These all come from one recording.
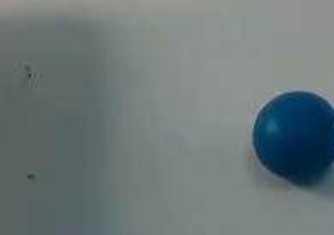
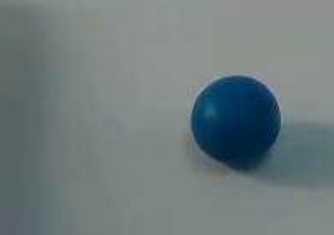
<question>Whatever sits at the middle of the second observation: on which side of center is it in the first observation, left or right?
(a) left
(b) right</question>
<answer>(b) right</answer>
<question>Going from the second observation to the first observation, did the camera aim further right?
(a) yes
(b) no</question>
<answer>(b) no</answer>
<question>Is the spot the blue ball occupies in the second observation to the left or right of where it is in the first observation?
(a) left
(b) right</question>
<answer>(a) left</answer>
